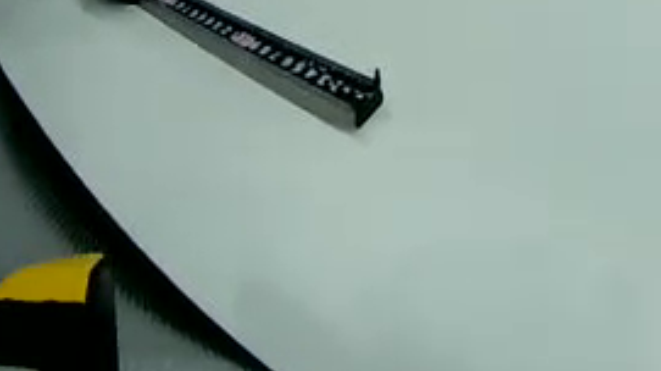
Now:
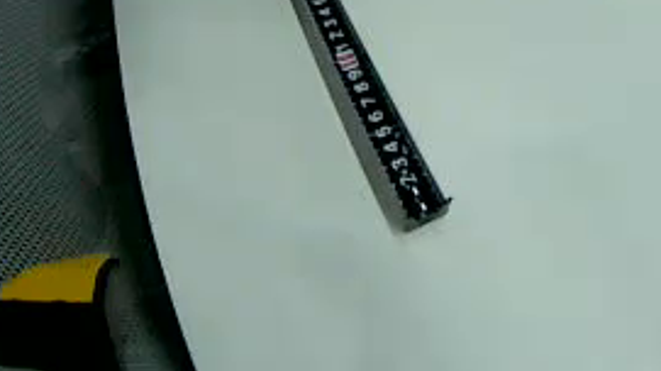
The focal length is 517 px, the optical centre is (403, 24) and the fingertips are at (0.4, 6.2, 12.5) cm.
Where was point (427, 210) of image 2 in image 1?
[364, 95]
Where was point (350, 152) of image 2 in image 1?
[277, 98]
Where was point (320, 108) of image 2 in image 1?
[235, 84]
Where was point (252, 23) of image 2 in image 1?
[149, 61]
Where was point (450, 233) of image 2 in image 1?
[394, 111]
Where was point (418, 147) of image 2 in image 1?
[333, 61]
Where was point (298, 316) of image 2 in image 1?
[298, 232]
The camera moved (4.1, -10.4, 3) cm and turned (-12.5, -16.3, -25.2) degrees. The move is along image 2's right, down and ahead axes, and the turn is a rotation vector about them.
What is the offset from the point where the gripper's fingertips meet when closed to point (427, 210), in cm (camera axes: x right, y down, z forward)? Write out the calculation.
In image 1: (364, 95)
Lens distortion: small
Corrected for the turn = (364, 95) rotated by (12.5, 16.3, 25.2) degrees = (506, -6)
Shift in y = -6 - 210 = -216 px
Pixels from centre = -6 - 24 = -30 px
Depth = (focal length * move down - pixels from centre * move ahead) / shift = (517 * (-10.4) - (-30) * 3) / (-216) = (-5376.8 - (-90)) / (-216) = -5286.8 / (-216) = 24.5 cm
Right of the camera: about 1.2 cm
Down from the camera: about 9.2 cm
From the fingertips = (right, down, depth) - fingertips = (1.2, 9.2, 24.5) - (0.4, 6.2, 12.5) = (0.8, 3.0, 12.0) cm
Between the fingers? no
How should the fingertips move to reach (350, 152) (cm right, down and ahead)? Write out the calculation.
In image 1: (277, 98)
Lens distortion: small
Corrected for the turn = (277, 98) rotated by (12.5, 16.3, 25.2) degrees = (428, -40)
Shift in y = -40 - 152 = -192 px
Pixels from centre = -40 - 24 = -64 px
Depth = (focal length * move down - pixels from centre * move ahead) / shift = (517 * (-10.4) - (-64) * 3) / (-192) = (-5376.8 - (-192)) / (-192) = -5184.8 / (-192) = 27.0 cm
Right of the camera = (x - centre x) * depth / focal length = (350 - 403) * 27.0 / 517 = -2.8 cm
Down from the camera = (y - centre y) * depth / focal length = (152 - 24) * 27.0 / 517 = 6.7 cm
From the fingertips = (right, down, depth) - fingertips = (-2.8, 6.7, 27.0) - (0.4, 6.2, 12.5) = (-3.2, 0.5, 14.5) cm
Between the fingers? no
